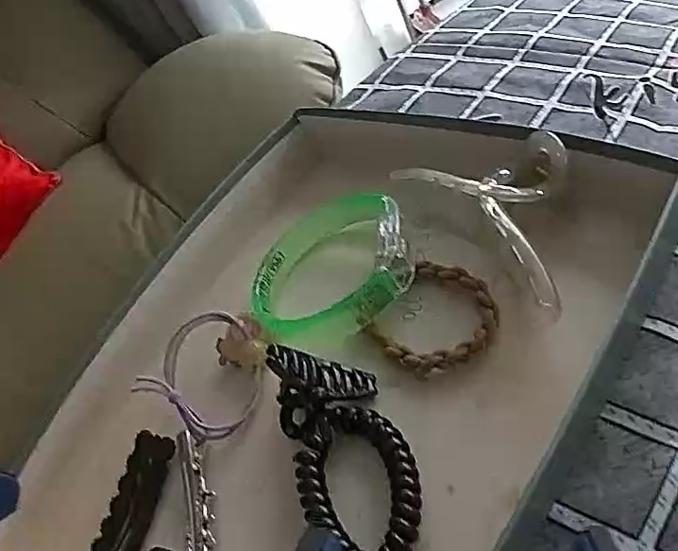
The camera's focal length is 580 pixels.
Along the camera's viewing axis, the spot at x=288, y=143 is 318 mm out.
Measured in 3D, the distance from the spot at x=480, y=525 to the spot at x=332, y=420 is 64 mm.
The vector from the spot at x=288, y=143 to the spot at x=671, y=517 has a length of 261 mm.
